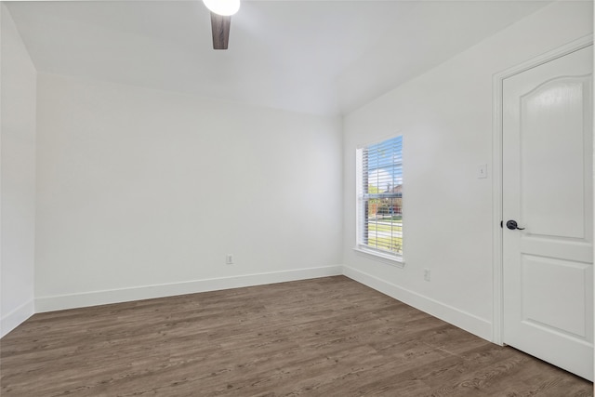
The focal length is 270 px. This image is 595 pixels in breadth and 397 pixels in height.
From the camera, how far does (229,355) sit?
2.05 metres

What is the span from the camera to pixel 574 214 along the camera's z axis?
1791mm

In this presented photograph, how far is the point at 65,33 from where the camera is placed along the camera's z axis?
2596mm

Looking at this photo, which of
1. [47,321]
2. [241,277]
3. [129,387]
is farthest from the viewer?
[241,277]

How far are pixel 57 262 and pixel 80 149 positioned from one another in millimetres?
1258

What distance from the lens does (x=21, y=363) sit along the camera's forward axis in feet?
6.37

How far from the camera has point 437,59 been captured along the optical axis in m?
2.66

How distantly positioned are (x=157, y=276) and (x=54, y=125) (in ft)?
6.61

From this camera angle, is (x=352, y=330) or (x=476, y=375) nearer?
(x=476, y=375)

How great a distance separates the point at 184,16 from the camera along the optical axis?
8.11ft

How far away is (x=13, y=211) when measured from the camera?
248 cm

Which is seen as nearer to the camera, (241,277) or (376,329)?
(376,329)

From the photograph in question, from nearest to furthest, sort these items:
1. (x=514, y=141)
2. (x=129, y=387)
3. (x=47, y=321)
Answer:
(x=129, y=387)
(x=514, y=141)
(x=47, y=321)

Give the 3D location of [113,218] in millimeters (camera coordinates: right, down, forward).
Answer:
(-2137, 227, 3148)

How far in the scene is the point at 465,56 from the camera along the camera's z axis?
8.06 feet

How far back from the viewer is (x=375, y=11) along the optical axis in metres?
2.40

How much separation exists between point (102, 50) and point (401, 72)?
3.16 metres

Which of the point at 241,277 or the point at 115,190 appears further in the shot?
the point at 241,277

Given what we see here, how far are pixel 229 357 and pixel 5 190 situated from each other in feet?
7.96

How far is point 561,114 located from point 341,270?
127 inches

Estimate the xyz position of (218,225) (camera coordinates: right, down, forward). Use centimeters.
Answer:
(-107, 36, 363)

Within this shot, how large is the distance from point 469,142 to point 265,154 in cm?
250

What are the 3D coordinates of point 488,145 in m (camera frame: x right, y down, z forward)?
(1.60, -0.44, 2.27)
